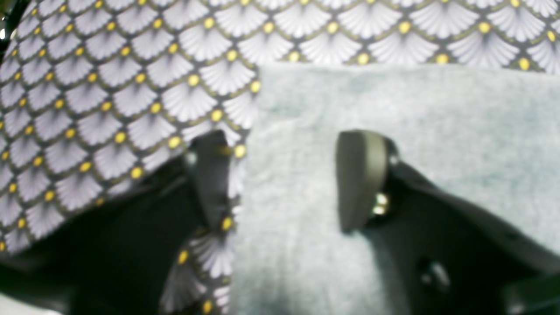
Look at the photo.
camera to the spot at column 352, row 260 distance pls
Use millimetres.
106mm
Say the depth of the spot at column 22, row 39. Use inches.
7.3in
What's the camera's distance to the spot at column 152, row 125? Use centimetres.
14.2cm
